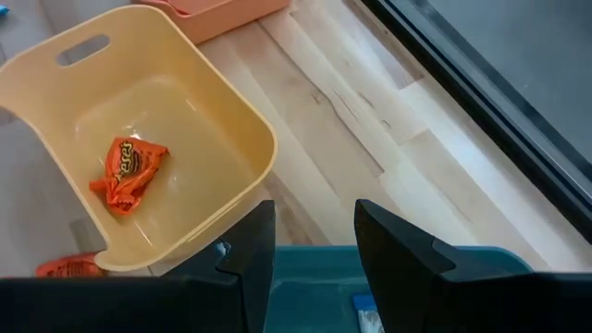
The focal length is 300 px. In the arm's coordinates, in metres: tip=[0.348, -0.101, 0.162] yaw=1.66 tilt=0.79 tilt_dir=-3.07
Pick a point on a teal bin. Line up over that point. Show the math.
Teal bin: pixel (310, 294)
Where the gripper would land: (307, 254)
Offset right in the image ≈ 0.006 m
Offset up in the image ≈ -0.022 m
Image right, in the arm's axes = (cos(yaw), sin(yaw)) = (cos(1.66), sin(1.66)) = (-0.089, 0.996)
Image up, in the arm's axes = (-sin(yaw), cos(yaw)) = (-0.996, -0.089)
Move = offset right × image right + offset up × image up = 0.006 × (-0.089, 0.996) + (-0.022) × (-0.996, -0.089) = (0.021, 0.008) m
Goal = tip + move = (0.348, -0.101) + (0.021, 0.008) = (0.369, -0.093) m
Length of the move = √(0.021² + 0.008²) = 0.022 m
Lined up already (within 0.02 m)? 0.022 ≥ 0.02, so no
